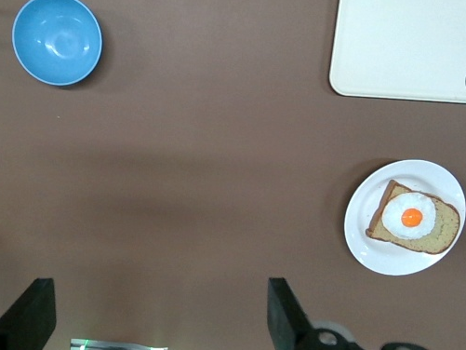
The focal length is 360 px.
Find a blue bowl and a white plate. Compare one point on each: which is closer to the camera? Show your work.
Blue bowl: at (57, 33), depth ≈ 57.5 cm
White plate: at (383, 257), depth ≈ 67.0 cm
Comparison: 57.5 < 67.0
Answer: blue bowl
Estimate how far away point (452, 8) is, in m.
0.598
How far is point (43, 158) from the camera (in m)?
0.632
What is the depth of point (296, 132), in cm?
63.7
